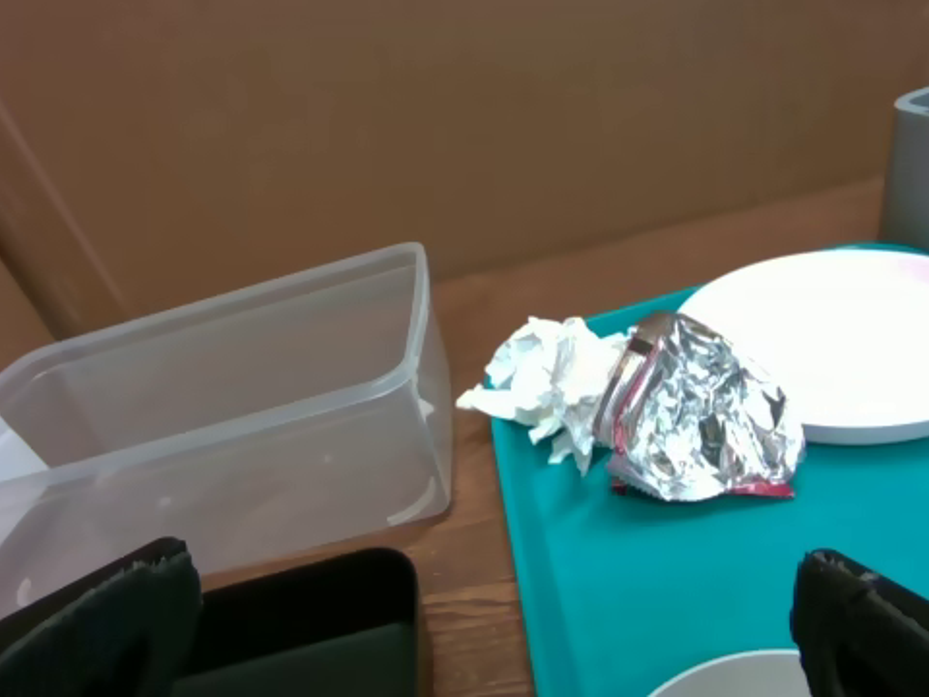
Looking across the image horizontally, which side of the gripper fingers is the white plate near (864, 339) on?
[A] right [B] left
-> A
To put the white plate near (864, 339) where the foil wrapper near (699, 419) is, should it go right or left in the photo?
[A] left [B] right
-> A
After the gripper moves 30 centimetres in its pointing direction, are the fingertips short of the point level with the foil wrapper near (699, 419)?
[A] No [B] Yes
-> A
